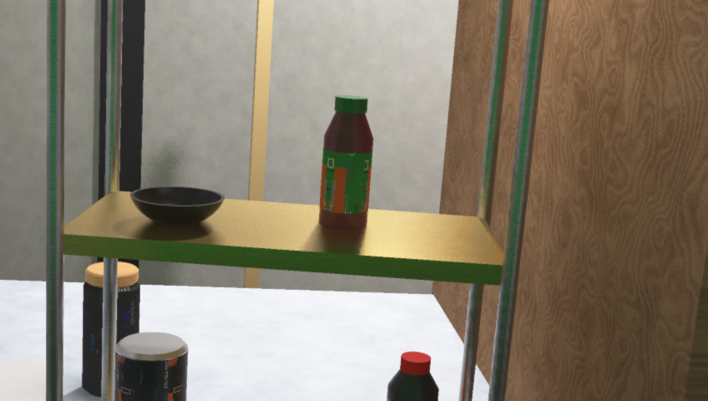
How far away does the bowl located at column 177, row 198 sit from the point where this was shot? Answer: about 88.0 cm
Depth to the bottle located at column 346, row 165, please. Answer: about 85.0 cm
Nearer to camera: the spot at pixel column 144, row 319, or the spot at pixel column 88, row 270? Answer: the spot at pixel column 88, row 270
